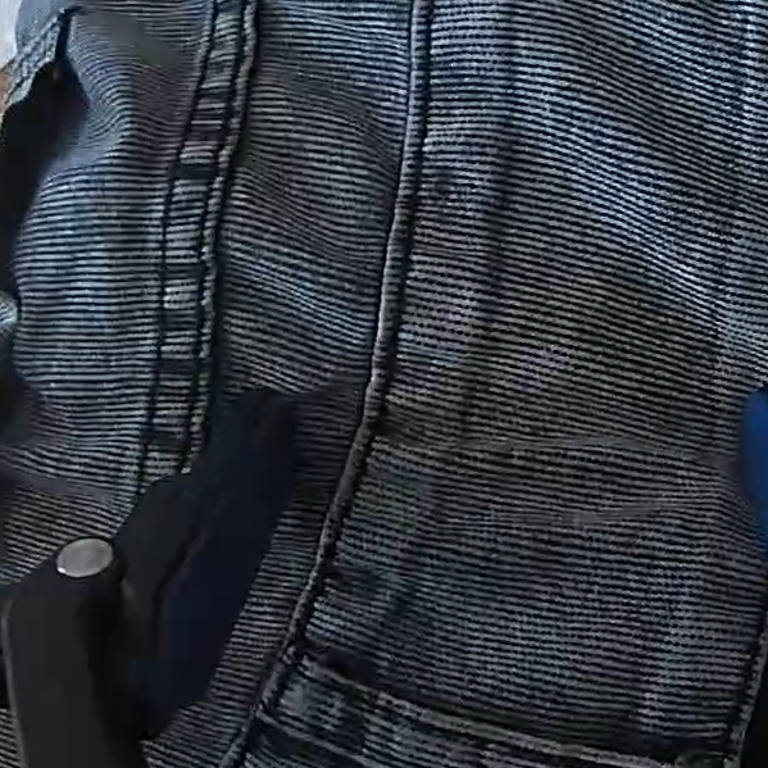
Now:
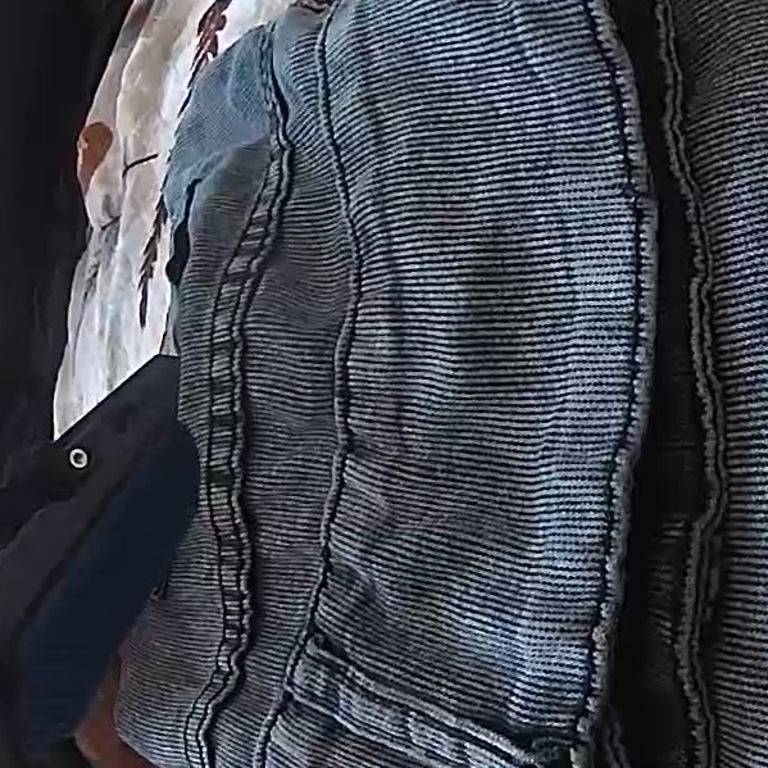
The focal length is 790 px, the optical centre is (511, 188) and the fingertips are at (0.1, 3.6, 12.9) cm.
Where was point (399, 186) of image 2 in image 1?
[528, 149]
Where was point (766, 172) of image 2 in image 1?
out of view
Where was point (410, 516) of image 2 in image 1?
[478, 513]
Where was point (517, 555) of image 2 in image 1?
[643, 565]
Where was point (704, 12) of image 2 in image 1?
out of view
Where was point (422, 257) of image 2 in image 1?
[540, 234]
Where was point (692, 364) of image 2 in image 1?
out of view
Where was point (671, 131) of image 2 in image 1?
out of view
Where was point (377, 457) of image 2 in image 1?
[424, 443]
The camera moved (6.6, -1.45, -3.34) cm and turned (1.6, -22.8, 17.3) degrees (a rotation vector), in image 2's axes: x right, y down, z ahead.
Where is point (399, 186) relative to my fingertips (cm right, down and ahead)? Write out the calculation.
Same point in image 1: (528, 149)
Lens distortion: small
Corrected for the turn = (528, 149) rotated by (-1.6, 22.8, -17.3) degrees = (847, 114)
Disparity in x = 847 - 399 = 448 px
Pixels from centre = 847 - 511 = 336 px
Depth = (focal length * move right - pixels from centre * move ahead) / disparity = (790 * 6.6 - 336 * (-3.34)) / 448 = (5214 - (-1122.24)) / 448 = 6336.24 / 448 = 14.1 cm
Right of the camera = (x - centre x) * depth / focal length = (399 - 511) * 14.1 / 790 = -2.0 cm
Down from the camera = (y - centre y) * depth / focal length = (186 - 188) * 14.1 / 790 = 0.0 cm
Offset = (right, down, depth) - fingertips = (-2.0, 0.0, 14.1) - (0.1, 3.6, 12.9) = (-2.1, -3.6, 1.2) cm
Would the fingertips close on that exact spot? no
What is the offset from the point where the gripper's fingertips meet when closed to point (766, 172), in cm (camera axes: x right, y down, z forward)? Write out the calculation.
Same point in image 1: out of view, so can't triangulate
Depth by eye ~ 11.2 cm
Right of the camera = (x - centre x) * depth / focal length = (766 - 511) * 11.2 / 790 = 3.6 cm
Down from the camera = (y - centre y) * depth / focal length = (172 - 188) * 11.2 / 790 = -0.2 cm
Offset = (right, down, depth) - fingertips = (3.6, -0.2, 11.2) - (0.1, 3.6, 12.9) = (3.5, -3.8, -1.7) cm
Would the fingertips close on that exact spot? no
